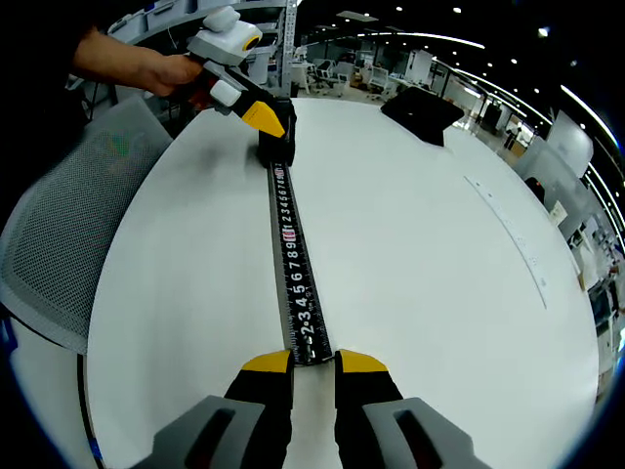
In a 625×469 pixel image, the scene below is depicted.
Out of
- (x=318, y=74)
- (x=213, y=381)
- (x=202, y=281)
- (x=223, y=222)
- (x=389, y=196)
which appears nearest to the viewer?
(x=213, y=381)

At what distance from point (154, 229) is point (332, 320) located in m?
0.200

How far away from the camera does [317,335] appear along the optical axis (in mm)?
119

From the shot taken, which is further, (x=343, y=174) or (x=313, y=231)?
(x=343, y=174)

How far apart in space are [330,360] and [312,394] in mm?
27

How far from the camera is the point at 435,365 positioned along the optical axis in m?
0.124

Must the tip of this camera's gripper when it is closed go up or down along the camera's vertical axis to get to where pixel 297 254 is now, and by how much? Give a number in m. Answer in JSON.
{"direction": "up", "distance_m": 0.057}

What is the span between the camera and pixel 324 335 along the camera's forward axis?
119mm

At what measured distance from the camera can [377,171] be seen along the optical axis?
0.266 metres

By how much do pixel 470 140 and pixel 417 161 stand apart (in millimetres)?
556

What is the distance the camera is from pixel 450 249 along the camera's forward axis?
19.6cm

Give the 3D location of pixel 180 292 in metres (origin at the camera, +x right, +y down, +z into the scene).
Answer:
(-0.108, 0.036, 0.140)

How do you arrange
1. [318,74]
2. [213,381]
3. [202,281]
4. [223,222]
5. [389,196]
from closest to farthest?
[213,381] → [202,281] → [223,222] → [389,196] → [318,74]

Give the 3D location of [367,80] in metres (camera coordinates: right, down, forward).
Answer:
(1.131, -3.555, 3.209)

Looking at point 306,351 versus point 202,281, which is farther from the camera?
point 202,281

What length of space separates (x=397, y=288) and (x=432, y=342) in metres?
0.056

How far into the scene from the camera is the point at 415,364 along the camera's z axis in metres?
0.125

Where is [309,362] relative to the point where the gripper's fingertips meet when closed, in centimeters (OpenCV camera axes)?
(-0.7, 0.6, -1.7)

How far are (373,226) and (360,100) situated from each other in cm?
386.6

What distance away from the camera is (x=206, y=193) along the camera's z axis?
20.9 centimetres

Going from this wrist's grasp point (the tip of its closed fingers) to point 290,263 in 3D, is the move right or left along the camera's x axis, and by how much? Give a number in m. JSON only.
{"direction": "left", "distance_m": 0.022}

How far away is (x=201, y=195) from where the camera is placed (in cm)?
20.6

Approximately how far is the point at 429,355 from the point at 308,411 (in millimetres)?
101

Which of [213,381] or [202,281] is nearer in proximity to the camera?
[213,381]

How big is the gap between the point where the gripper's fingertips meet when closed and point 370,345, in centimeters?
3.8

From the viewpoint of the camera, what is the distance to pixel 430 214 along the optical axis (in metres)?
0.225

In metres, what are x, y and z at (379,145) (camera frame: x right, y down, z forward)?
(0.116, -0.184, 0.323)
